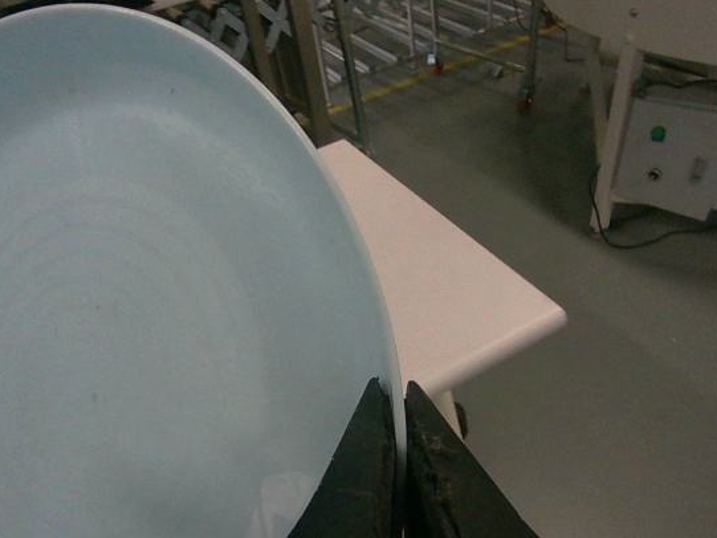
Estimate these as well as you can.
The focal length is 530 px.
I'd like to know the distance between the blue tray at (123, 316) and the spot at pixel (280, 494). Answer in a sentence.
It comes to 6 cm.
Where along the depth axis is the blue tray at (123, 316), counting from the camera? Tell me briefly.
About 13 cm from the camera.
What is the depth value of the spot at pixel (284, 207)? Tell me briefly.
About 11 cm.
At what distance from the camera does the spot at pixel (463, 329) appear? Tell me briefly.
Roughly 51 cm from the viewpoint.
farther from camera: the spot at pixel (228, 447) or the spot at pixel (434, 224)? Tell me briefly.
the spot at pixel (434, 224)
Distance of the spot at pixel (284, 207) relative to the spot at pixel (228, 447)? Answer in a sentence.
That's roughly 5 cm.
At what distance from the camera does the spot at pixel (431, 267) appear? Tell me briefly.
Around 59 cm.
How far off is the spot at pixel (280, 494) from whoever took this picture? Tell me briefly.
Close to 11 cm.
